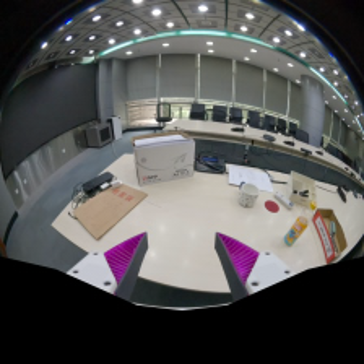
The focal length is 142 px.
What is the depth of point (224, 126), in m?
2.293
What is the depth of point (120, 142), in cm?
384.0
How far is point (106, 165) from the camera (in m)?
2.672
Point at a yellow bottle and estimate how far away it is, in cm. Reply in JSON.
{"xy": [298, 230], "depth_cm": 37.1}
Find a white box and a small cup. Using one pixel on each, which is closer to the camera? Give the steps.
White box: at (165, 158), depth ~ 72.0 cm
Small cup: at (247, 195), depth ~ 59.2 cm
Compare the depths: 59.2 < 72.0
Closer to the camera: small cup
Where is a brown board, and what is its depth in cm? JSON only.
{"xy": [109, 208], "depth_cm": 59.7}
